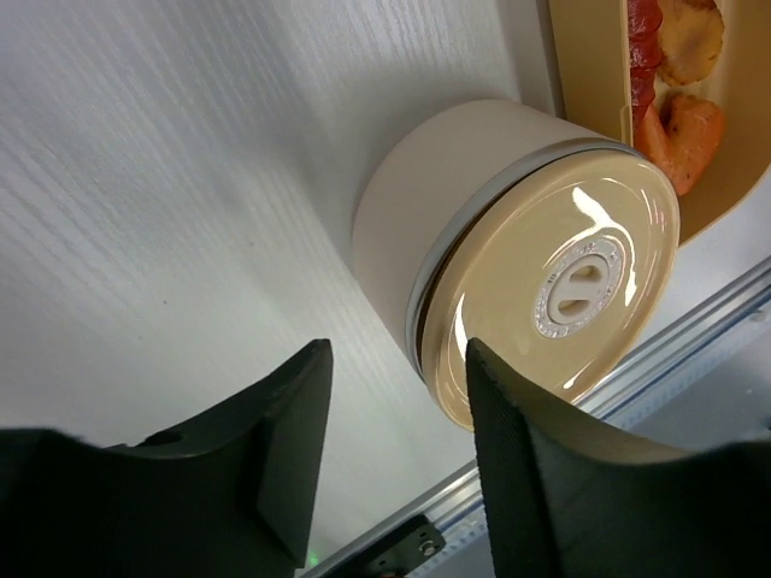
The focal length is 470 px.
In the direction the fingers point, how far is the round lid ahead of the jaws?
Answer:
About 0.030 meters along the axis.
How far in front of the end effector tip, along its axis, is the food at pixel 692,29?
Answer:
Roughly 0.133 meters.
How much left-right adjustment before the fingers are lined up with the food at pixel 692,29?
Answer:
I'd say 0.126 meters to the right.
